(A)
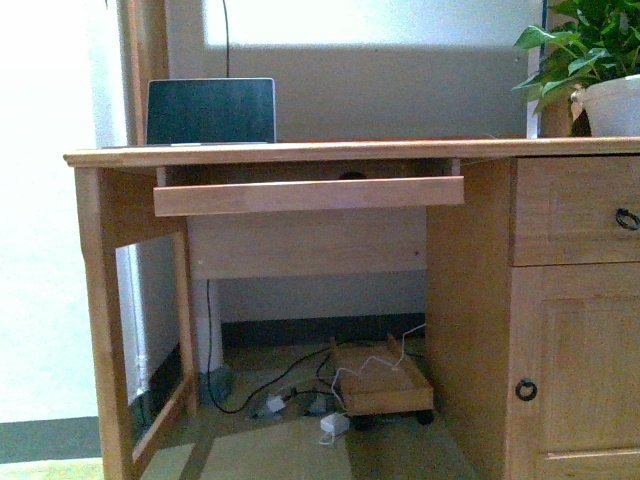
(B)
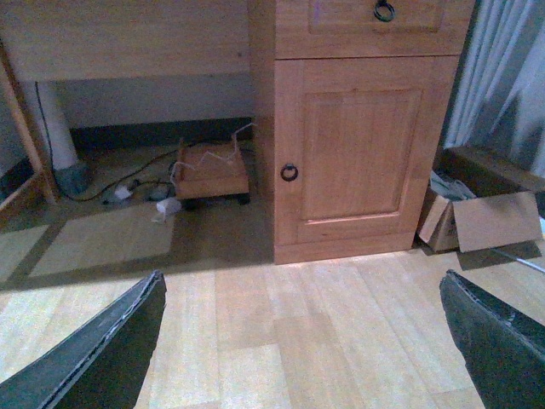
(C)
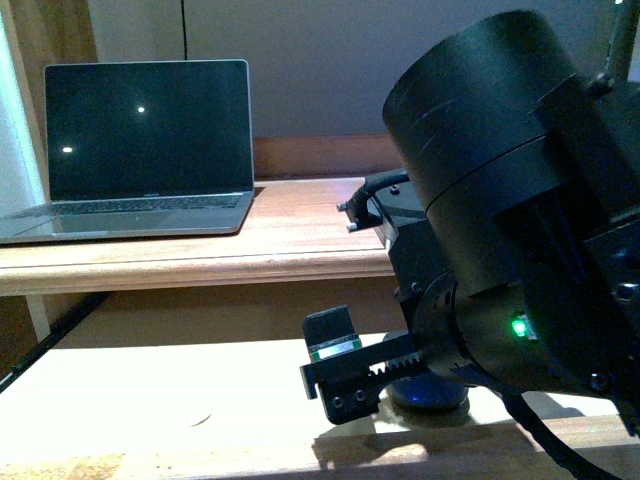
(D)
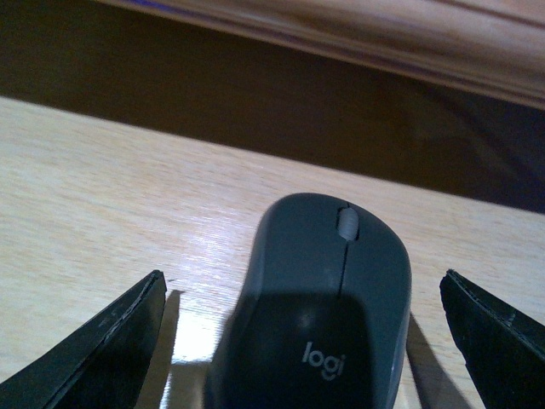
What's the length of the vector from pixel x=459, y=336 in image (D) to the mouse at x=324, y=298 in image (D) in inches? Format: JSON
{"result_in": 1.5}

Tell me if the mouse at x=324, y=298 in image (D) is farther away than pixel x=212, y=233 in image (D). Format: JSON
{"result": false}

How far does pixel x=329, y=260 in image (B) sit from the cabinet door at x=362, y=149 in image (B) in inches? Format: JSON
{"result_in": 12.7}

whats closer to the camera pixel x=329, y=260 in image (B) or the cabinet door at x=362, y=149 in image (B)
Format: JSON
{"result": "cabinet door at x=362, y=149 in image (B)"}

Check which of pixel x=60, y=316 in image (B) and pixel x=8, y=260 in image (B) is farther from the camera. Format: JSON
{"result": "pixel x=8, y=260 in image (B)"}

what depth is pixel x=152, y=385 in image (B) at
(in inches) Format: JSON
{"result_in": 25.4}

